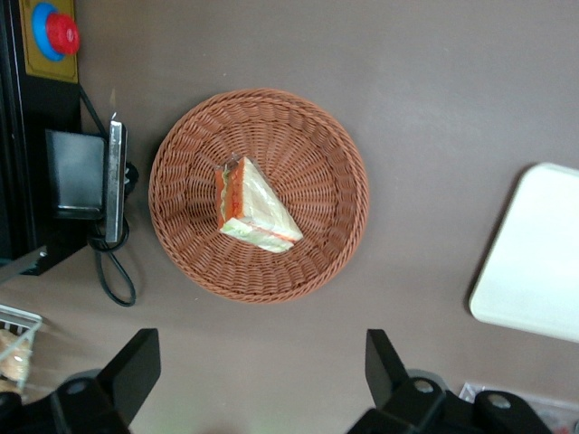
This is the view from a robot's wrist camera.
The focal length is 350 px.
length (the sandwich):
14.1 cm
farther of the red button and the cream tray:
the cream tray
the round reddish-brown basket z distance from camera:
49.6 cm
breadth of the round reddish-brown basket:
29.0 cm
